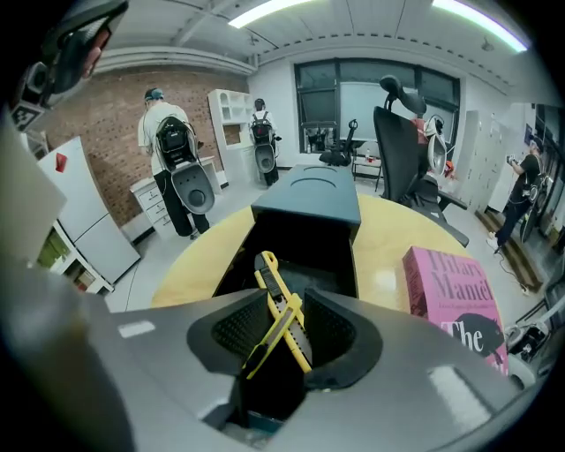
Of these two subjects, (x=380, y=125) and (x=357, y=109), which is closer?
(x=380, y=125)

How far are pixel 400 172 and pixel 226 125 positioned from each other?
298.1cm

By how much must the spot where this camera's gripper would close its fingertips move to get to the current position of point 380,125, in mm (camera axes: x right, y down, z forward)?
(396, -453, 292)

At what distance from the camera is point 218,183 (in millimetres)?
2027

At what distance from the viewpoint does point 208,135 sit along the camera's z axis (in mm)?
2031

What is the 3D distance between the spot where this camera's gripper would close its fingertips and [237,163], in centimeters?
260.5

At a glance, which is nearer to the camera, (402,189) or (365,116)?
(402,189)

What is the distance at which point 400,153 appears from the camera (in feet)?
1.563

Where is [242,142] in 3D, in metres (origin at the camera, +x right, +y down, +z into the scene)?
(-0.947, -1.828, 2.645)

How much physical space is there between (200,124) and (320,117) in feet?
8.083

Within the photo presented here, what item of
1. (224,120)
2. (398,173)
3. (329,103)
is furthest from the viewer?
(329,103)

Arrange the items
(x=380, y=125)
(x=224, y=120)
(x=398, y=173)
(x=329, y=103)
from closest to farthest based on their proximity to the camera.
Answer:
(x=380, y=125) < (x=398, y=173) < (x=224, y=120) < (x=329, y=103)

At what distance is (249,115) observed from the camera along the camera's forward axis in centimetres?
236.4

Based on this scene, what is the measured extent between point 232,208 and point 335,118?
9.126ft

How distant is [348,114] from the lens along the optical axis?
2.163m

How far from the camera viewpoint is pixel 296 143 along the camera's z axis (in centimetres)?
282.9

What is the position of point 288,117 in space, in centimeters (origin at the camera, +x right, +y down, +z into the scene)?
(8.4, -238.7, 252.7)

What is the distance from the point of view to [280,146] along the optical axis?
3.028m

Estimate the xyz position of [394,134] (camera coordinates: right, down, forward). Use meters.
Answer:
(0.504, -0.411, 0.438)

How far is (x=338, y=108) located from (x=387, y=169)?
9.258 ft

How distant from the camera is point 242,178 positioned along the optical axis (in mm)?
2445

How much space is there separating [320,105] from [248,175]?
87.58 inches

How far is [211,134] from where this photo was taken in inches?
81.33

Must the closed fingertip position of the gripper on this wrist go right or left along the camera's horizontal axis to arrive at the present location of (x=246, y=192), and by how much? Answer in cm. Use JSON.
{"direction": "left", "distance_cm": 65.7}

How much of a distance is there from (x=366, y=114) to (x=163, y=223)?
4157 mm

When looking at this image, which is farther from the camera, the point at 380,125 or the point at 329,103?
the point at 329,103
